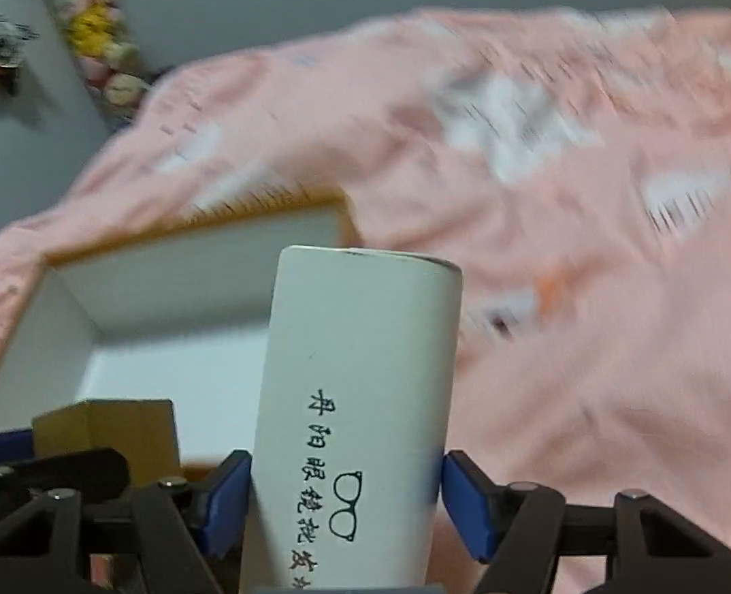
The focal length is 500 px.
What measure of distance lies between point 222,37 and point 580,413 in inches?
84.71

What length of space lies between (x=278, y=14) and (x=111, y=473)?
81.05 inches

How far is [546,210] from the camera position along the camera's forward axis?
0.480m

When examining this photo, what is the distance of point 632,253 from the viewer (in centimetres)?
39.7

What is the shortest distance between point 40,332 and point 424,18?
0.852 metres

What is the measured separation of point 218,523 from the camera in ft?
0.309

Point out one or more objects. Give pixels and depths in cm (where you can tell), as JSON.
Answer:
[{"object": "white glasses case", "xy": [359, 400]}, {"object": "pink patterned bedspread", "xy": [665, 291], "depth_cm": 24.6}]

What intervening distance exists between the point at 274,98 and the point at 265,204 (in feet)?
1.017

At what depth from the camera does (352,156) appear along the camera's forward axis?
0.530 meters

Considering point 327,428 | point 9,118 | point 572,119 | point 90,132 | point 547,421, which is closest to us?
point 327,428

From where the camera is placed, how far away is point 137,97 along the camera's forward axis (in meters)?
1.928

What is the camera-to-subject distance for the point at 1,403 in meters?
0.347

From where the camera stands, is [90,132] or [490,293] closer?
[490,293]

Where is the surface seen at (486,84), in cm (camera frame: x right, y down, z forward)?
(15.4, -27.2, 59.9)

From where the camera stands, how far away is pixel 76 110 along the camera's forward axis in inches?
72.94

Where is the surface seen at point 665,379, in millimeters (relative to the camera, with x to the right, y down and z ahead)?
(137, 34, 201)

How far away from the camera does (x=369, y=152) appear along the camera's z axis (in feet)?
1.729

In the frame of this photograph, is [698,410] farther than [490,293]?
No
